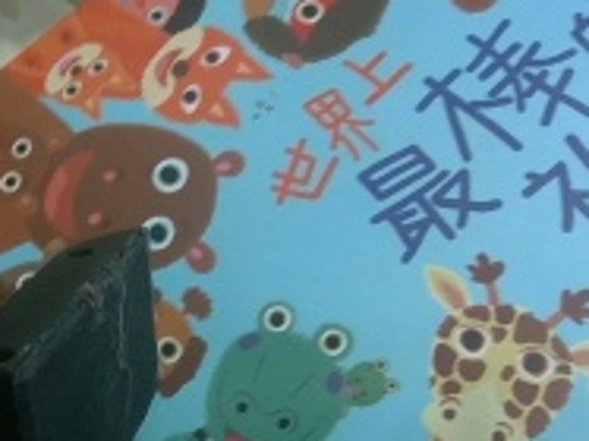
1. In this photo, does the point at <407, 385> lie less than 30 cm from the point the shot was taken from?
Yes
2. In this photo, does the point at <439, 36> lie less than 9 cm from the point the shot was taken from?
No
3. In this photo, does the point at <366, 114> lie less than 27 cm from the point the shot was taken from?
Yes
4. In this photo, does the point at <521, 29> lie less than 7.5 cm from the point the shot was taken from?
No
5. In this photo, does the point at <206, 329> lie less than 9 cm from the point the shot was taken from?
No
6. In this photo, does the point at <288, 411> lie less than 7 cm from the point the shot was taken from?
No
